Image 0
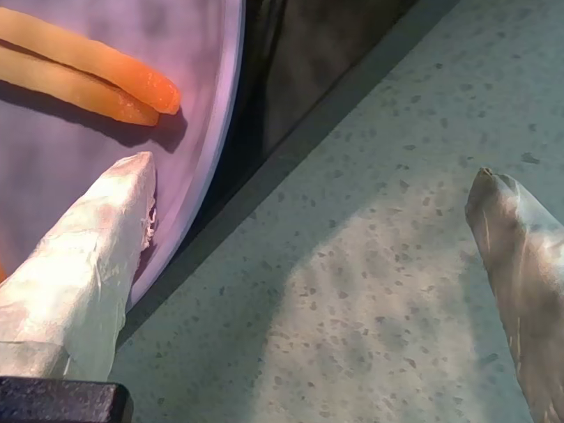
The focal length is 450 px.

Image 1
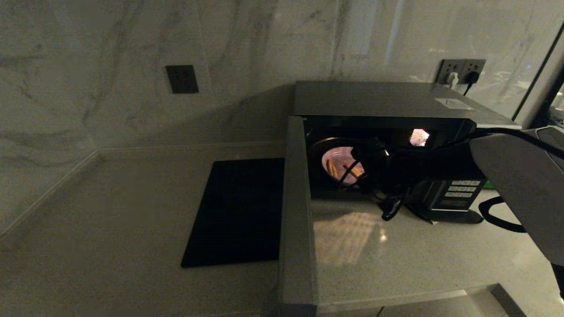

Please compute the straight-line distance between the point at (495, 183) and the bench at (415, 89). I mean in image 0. Estimated: 6.1 cm.
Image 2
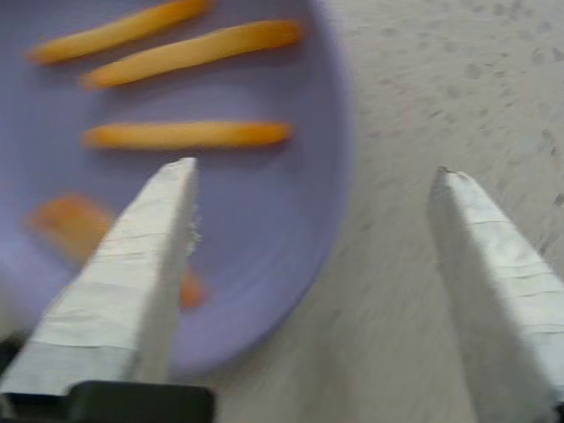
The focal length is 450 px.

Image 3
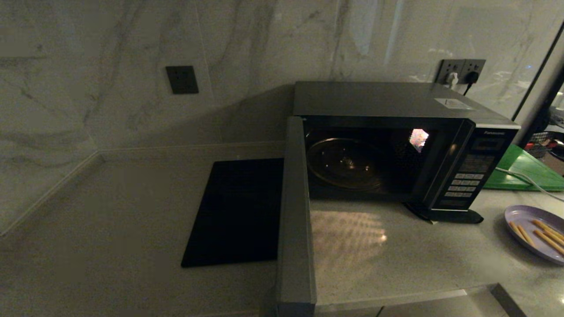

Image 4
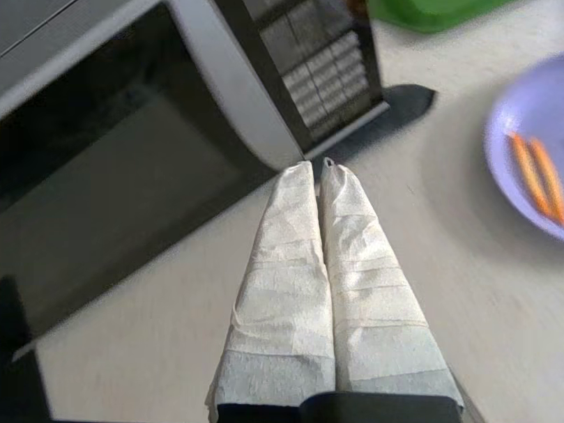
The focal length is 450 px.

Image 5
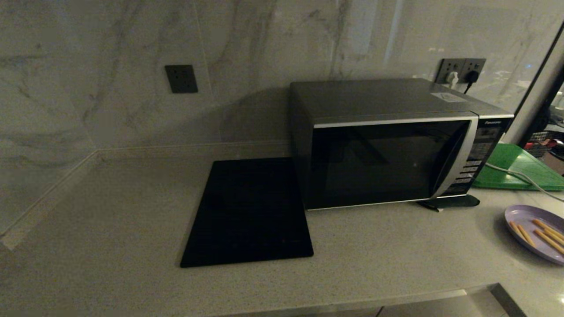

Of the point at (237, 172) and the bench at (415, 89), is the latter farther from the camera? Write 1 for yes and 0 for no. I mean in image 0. 1
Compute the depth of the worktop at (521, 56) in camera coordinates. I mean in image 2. Roughly 14.7 cm.
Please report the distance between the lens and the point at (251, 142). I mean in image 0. 12.7 cm or so.
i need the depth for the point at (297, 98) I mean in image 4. 35.4 cm.
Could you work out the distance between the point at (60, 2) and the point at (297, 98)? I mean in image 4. Estimated: 17.5 cm.
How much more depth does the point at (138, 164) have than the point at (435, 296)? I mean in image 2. The point at (138, 164) sits 2.8 cm further back.
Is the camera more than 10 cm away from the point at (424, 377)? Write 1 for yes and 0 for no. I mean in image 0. 1
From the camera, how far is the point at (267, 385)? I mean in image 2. It's 19.9 cm away.
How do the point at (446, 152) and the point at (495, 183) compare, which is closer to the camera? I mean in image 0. The point at (495, 183) is closest.
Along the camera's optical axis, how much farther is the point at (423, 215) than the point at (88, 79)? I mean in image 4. I'd say 18.1 cm.
